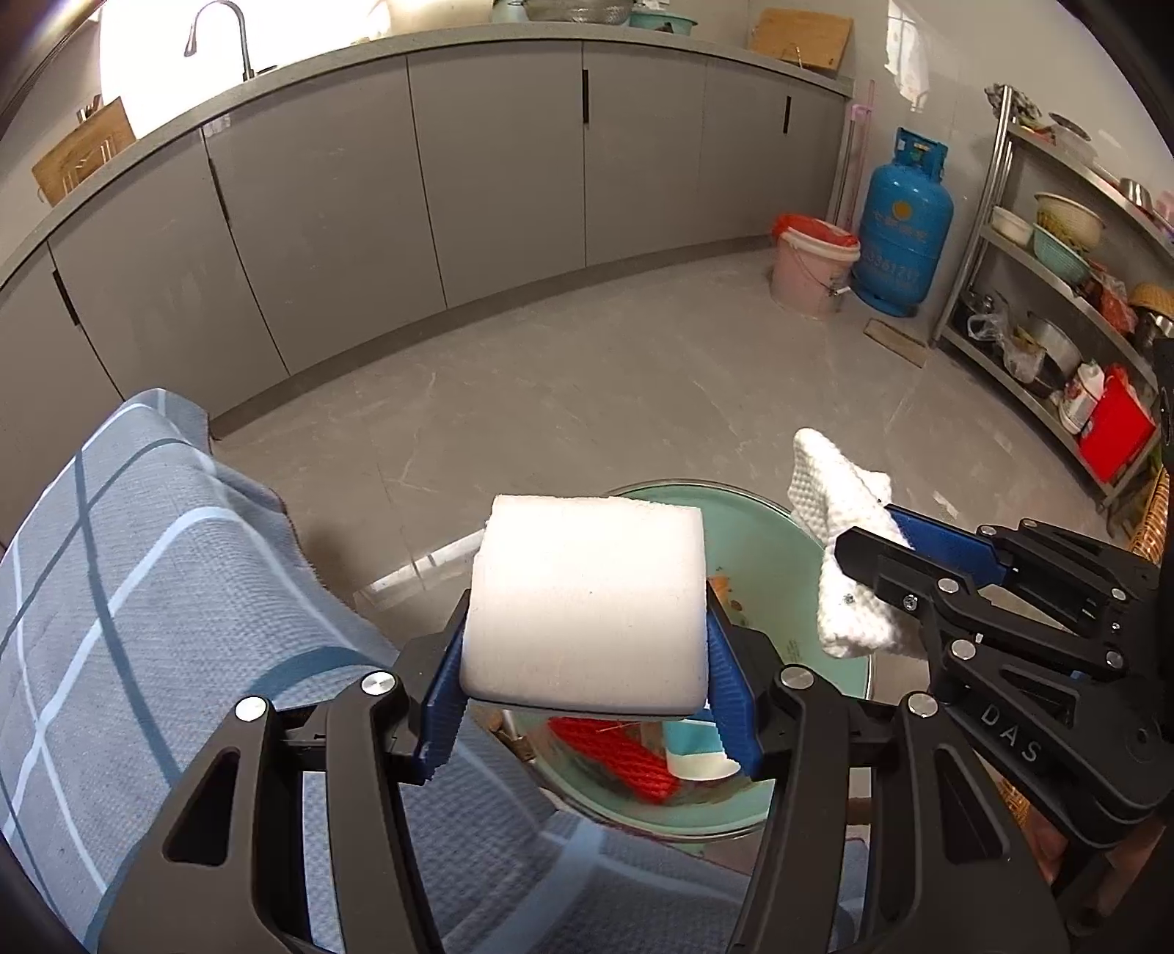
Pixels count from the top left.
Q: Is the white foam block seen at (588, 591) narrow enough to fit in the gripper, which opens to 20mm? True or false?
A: False
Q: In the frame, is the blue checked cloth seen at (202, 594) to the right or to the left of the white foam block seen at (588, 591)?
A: left
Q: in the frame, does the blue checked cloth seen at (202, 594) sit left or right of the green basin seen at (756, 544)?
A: left
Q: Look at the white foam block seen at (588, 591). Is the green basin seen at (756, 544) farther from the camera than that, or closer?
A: farther
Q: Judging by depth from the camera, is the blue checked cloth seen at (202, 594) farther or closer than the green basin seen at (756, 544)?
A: closer
